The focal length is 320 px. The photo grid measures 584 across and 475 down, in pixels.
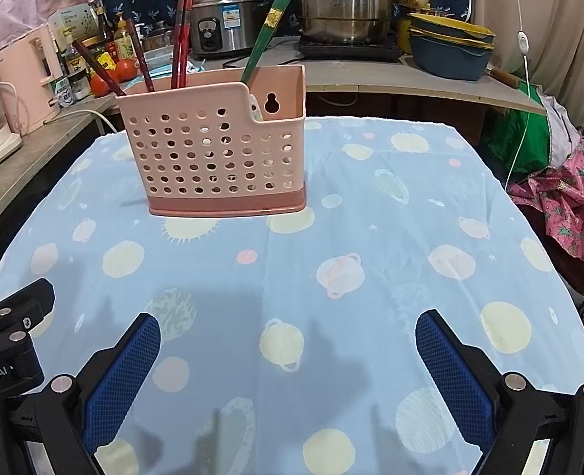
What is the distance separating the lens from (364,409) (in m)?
0.19

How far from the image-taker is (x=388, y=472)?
0.513 feet

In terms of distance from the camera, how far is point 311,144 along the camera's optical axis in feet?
1.45

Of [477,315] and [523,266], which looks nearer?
[477,315]

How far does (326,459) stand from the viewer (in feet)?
0.55

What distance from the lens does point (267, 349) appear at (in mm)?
227

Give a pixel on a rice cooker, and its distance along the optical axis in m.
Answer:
(225, 17), 0.725 m

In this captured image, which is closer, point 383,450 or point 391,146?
point 383,450

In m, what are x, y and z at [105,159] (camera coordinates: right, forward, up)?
(-0.309, 0.449, 0.126)

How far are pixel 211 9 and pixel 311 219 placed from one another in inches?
30.33

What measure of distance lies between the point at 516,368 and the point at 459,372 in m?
0.19

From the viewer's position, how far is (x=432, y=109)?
2.298 feet

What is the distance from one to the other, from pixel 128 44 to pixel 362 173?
999 mm

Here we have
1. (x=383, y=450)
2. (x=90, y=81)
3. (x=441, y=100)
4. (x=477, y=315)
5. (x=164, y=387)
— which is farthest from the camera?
(x=90, y=81)

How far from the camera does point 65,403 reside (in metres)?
0.06

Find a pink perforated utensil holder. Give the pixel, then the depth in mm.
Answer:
(220, 145), 286 mm

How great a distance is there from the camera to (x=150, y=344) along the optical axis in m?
0.10

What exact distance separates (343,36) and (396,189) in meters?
0.58

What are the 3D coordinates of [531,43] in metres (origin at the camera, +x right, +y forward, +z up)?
(0.892, 0.751, 0.706)
